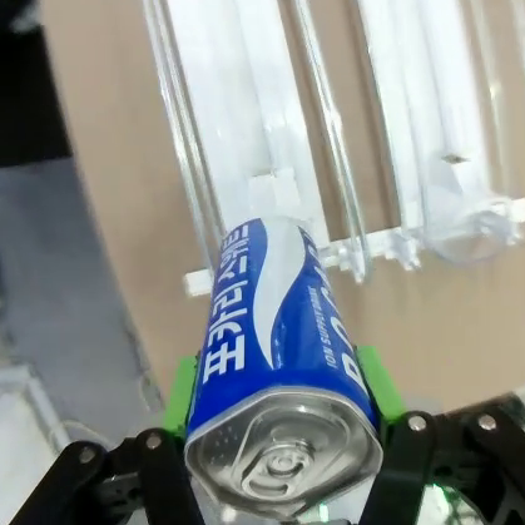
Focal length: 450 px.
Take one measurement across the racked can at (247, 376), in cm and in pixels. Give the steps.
Real size ≈ 4.6 cm
Opposite edges: (193, 396), (348, 341)
Size in pixels = sqrt((348 - 193)^2 + (396 - 341)^2) = 164 px
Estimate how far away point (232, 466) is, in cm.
10.7
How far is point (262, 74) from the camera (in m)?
0.261
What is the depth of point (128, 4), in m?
0.250
